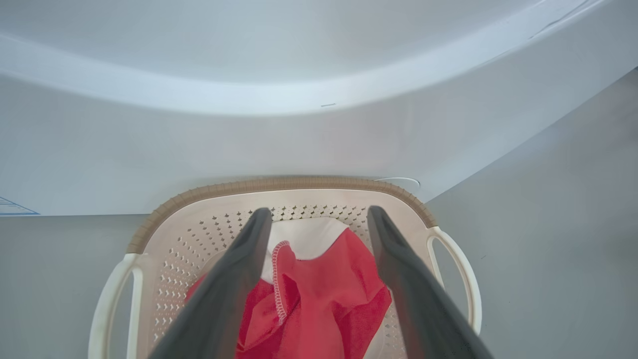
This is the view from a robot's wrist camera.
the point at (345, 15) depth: 4.5 inches
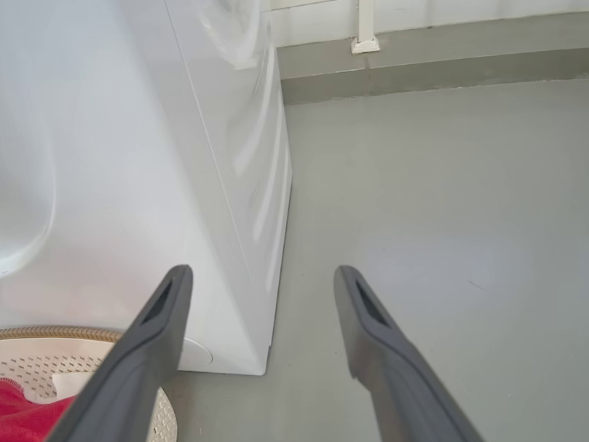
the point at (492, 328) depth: 17.8 inches
